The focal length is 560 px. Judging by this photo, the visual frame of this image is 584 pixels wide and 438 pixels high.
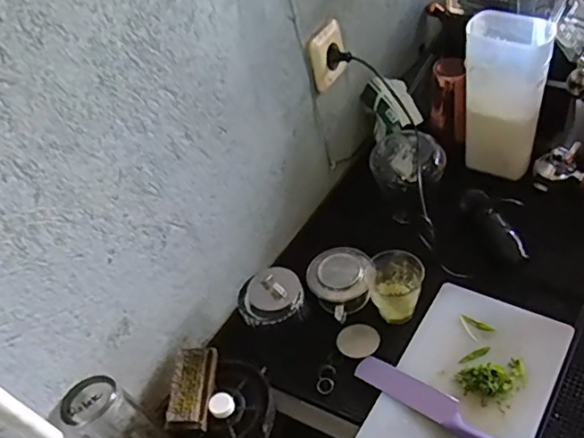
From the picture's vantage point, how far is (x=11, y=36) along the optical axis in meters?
0.497

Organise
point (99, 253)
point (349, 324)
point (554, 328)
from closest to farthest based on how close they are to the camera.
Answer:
point (99, 253), point (554, 328), point (349, 324)

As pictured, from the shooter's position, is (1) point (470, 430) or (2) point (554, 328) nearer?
(1) point (470, 430)

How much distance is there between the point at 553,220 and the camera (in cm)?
80.0

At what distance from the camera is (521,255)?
29.43 inches

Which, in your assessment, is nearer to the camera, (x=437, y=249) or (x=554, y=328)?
(x=554, y=328)

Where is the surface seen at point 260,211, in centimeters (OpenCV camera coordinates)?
(-4.0, -0.7, 81.8)

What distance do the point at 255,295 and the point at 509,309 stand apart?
0.337m

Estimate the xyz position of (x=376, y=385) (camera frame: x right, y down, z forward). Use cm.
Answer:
(10.6, 21.1, 68.9)

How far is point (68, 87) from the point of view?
1.786ft

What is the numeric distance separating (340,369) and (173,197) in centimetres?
29.2

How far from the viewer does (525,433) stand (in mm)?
603

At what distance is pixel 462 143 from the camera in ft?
3.061

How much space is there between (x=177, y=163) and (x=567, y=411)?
1.775 ft

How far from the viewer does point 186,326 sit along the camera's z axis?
75.8 centimetres

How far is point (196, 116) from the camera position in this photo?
2.223 feet

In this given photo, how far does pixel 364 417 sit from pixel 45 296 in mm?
367

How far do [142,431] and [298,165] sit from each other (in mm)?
423

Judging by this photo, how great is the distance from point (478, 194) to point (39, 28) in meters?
0.571

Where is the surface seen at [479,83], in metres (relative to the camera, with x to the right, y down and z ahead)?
(0.276, -0.197, 0.817)

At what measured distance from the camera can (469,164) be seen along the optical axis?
0.924 m

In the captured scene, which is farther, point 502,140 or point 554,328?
point 502,140

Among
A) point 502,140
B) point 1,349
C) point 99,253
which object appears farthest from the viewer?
point 502,140
